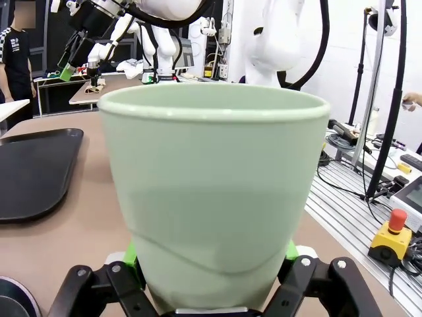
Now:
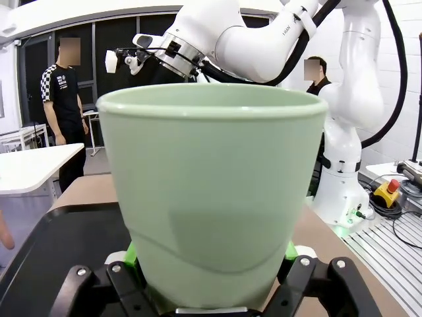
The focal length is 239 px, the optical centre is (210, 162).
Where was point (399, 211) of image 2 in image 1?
[326, 159]
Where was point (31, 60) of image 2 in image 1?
out of view
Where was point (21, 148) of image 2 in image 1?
out of view
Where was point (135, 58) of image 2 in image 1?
[75, 2]
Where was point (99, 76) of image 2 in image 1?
[49, 40]
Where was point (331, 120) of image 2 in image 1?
[251, 66]
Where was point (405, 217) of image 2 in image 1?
[330, 164]
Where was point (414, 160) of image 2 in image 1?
[350, 123]
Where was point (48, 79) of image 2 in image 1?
[2, 41]
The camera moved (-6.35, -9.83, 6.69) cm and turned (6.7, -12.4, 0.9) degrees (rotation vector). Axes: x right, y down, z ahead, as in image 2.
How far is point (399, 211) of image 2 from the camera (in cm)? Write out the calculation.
Match in image 1: (326, 159)
Lens distortion: too large to triangulate
Depth ≈ 62.6 cm
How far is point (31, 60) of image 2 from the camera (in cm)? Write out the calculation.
Match in image 1: out of view, so can't triangulate
Depth ≈ 360.3 cm
